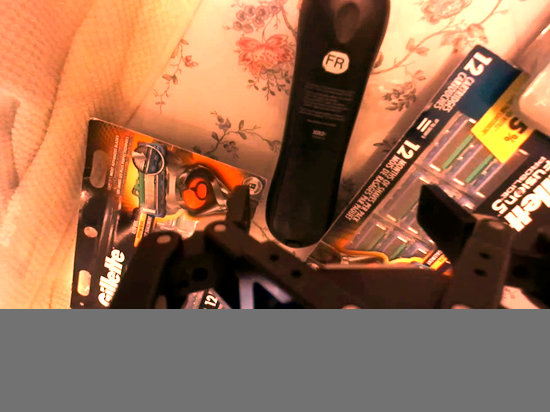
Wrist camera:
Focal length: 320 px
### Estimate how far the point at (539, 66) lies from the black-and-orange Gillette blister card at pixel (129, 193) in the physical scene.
27.5 cm

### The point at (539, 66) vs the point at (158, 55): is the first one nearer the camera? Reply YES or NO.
YES

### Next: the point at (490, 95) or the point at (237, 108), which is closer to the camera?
the point at (490, 95)

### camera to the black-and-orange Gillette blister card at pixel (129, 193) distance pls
23.9 cm

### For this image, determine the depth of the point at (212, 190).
23.1 cm

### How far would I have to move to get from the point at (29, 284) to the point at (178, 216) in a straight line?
15.1 cm

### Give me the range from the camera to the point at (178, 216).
24.3 cm

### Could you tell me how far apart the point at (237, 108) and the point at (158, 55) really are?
6.5 cm

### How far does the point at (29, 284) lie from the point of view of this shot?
26.9 cm

